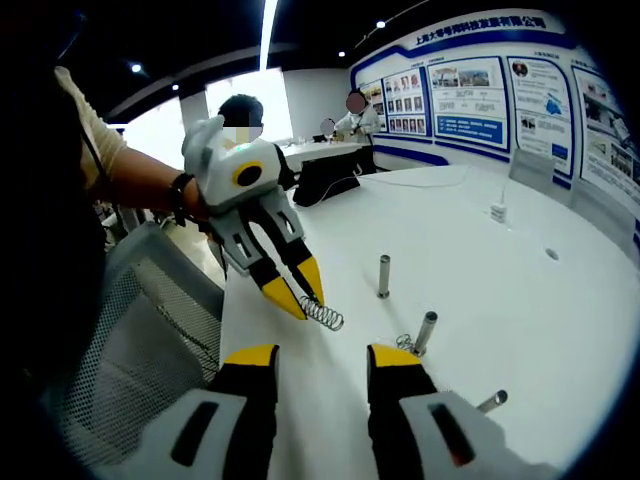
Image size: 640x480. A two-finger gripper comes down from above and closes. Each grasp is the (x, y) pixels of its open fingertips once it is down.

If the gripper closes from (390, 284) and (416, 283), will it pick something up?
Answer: No

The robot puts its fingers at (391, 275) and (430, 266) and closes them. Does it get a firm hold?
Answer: No

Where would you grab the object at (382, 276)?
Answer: [[371, 278], [397, 278]]

